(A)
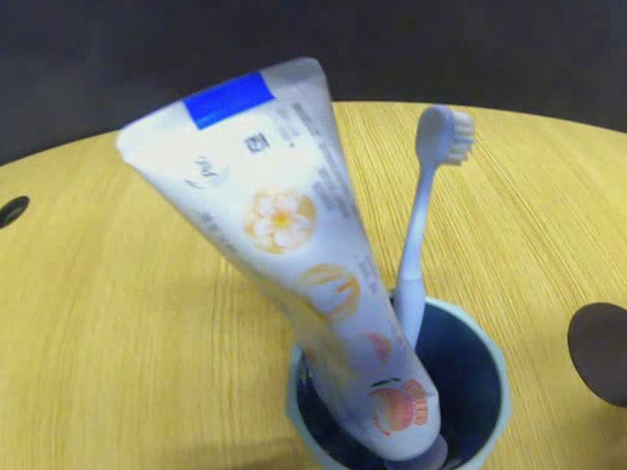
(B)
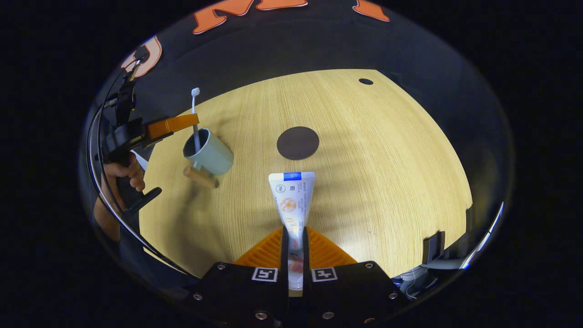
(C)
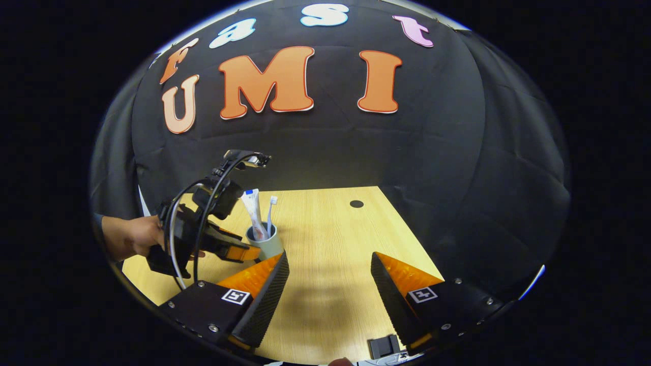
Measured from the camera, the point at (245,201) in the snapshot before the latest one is 290 millimetres away.
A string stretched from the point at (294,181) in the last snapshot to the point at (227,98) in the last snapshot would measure 514 millimetres.
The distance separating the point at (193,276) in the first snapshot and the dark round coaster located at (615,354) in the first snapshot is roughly 300 millimetres.
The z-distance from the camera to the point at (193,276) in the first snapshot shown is 254 millimetres.
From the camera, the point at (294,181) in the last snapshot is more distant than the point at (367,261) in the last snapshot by 330 millimetres.
